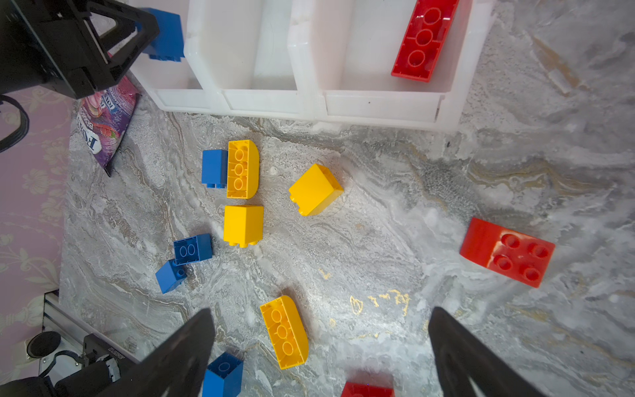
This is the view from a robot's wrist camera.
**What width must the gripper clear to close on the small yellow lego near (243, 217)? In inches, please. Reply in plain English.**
A gripper closing on the small yellow lego near (243, 217) needs an opening of about 1.7in.

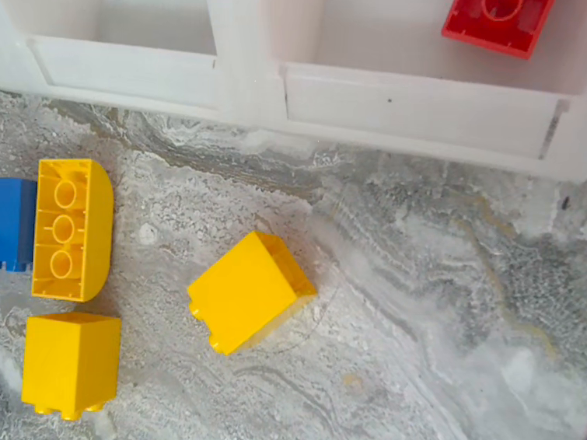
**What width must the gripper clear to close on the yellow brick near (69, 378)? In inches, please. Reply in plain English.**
A gripper closing on the yellow brick near (69, 378) needs an opening of about 1.7in.

